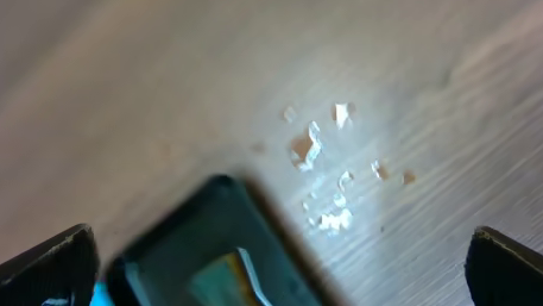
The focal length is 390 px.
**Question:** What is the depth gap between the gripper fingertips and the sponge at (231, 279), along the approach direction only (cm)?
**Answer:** Approximately 22.1 centimetres.

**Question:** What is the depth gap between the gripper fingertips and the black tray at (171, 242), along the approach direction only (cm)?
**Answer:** Approximately 25.8 centimetres.

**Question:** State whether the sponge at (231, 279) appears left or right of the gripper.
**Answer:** Left.

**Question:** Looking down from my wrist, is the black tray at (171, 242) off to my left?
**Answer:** Yes.

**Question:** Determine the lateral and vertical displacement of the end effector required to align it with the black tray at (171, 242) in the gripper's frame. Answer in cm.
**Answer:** 12.5 centimetres left / 25.0 centimetres down.

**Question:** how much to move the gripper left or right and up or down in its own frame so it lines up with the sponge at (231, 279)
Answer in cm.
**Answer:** 5.4 centimetres left / 26.5 centimetres down.

